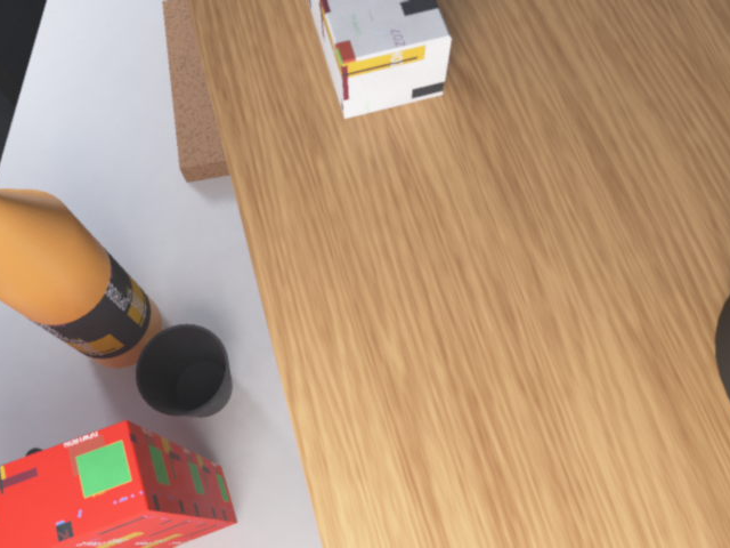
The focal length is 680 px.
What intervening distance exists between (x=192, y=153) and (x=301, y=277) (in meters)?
0.542

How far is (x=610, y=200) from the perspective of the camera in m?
0.289

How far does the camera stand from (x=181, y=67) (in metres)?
0.817

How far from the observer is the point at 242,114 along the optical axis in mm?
306

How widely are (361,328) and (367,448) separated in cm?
4.6

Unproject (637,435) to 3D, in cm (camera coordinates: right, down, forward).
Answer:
(10.0, 5.9, 25.3)

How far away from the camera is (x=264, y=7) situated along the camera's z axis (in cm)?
32.9

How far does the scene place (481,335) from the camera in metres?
0.268

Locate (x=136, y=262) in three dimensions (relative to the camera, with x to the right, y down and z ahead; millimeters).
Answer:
(-257, -14, 761)

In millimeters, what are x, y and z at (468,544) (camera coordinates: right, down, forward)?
(36, 95, 240)

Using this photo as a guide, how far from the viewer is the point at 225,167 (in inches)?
30.75

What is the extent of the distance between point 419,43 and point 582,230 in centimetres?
10.1

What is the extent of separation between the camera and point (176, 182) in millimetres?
797

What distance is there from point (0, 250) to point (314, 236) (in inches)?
11.94

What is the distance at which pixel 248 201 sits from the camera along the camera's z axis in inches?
11.44

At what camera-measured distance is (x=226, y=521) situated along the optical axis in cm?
60.7

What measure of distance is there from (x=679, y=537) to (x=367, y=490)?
0.110m

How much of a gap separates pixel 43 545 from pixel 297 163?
0.272 metres
